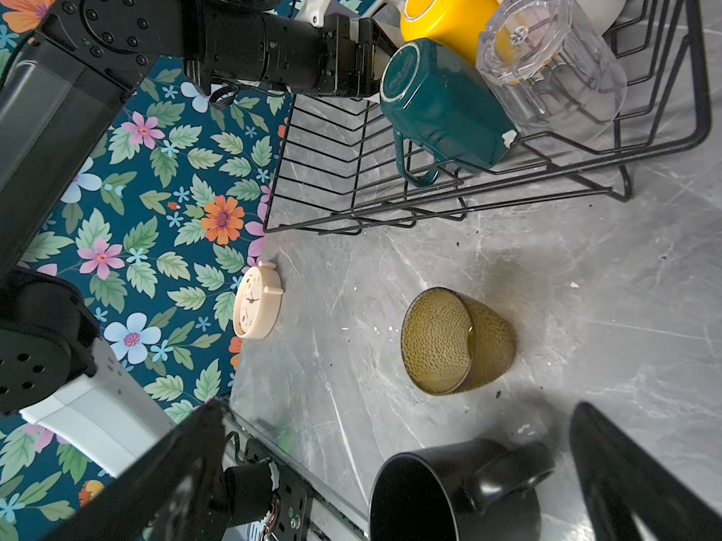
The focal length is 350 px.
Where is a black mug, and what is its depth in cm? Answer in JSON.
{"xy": [450, 494], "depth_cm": 21.0}
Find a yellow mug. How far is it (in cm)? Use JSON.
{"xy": [450, 7], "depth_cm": 28.7}
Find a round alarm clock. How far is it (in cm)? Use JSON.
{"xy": [259, 290], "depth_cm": 64.6}
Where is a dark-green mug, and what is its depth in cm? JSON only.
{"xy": [443, 110], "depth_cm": 27.4}
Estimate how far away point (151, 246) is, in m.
0.705
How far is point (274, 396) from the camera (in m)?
0.567
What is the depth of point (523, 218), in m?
0.324
